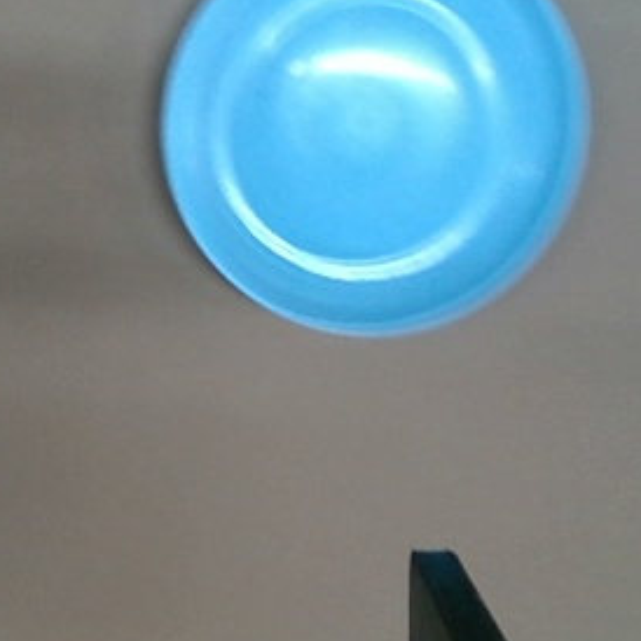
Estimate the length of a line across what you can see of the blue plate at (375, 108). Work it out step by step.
Physical size: about 20.0 cm
Edge pixels: (162, 123), (588, 123)
Apparent size = 588 - 162 = 426 px
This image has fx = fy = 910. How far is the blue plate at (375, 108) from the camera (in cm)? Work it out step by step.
Depth = focal length * physical size / apparent size = 910 * 20.0 / 426 = 42.7 cm
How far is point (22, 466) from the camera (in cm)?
48.4
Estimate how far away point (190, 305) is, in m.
0.466
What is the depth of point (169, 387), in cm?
47.5
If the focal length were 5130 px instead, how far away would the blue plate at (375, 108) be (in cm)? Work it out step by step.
Depth = focal length * physical size / apparent size = 5130 * 20.0 / 426 = 240.8 cm
